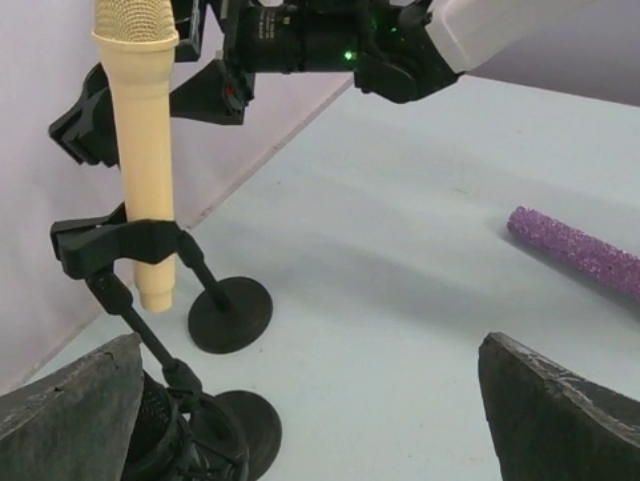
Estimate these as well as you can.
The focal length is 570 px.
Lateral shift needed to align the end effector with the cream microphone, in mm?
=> My estimate is 106 mm to the left.
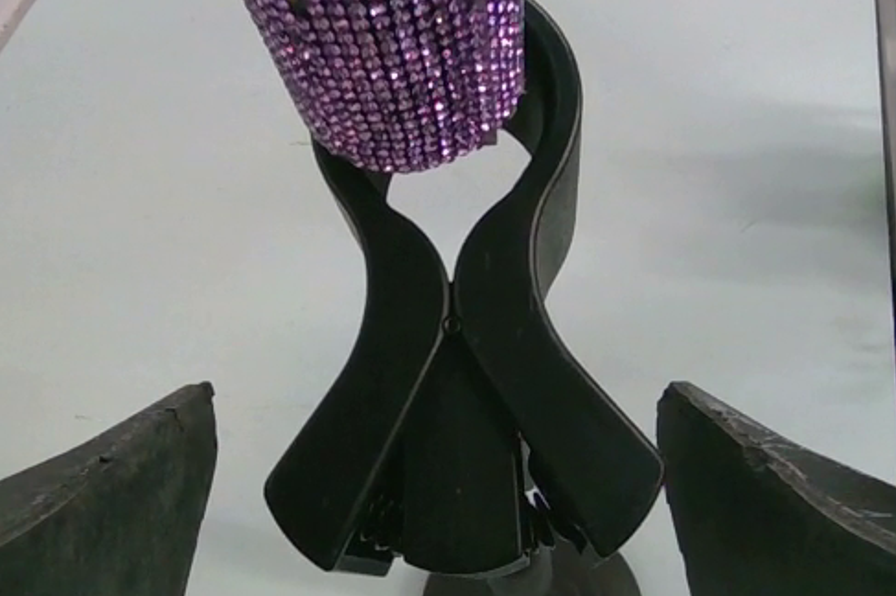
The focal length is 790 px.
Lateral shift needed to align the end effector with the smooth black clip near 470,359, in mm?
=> My estimate is 5 mm to the right.
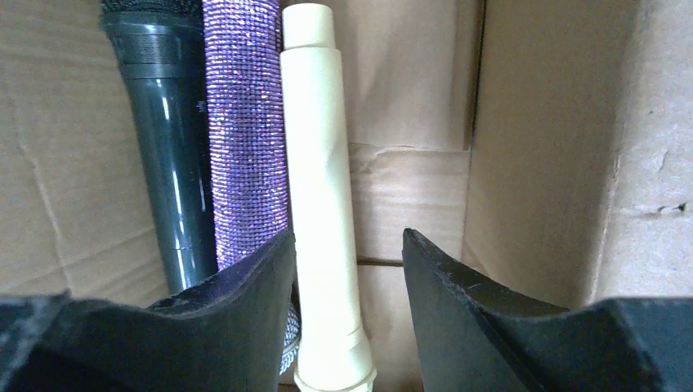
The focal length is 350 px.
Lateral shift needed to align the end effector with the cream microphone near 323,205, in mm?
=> My estimate is 13 mm to the left.
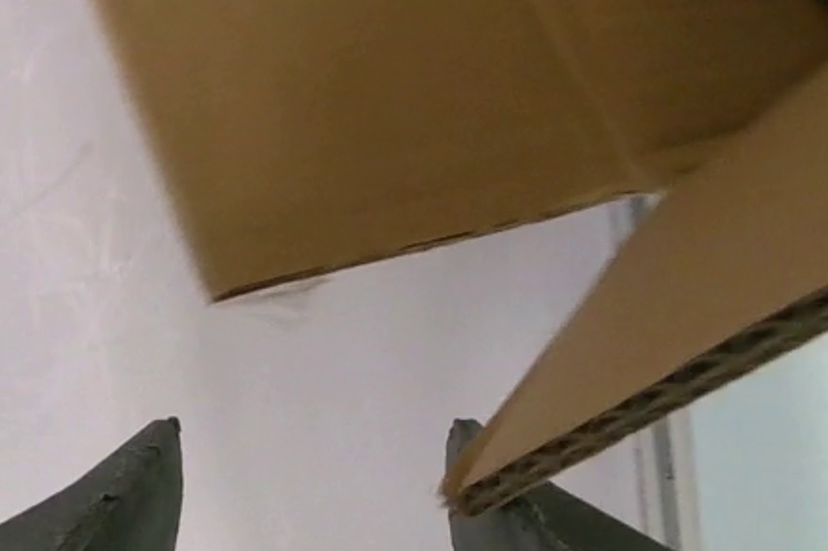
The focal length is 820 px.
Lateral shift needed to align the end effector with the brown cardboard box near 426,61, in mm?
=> My estimate is 22 mm to the right.
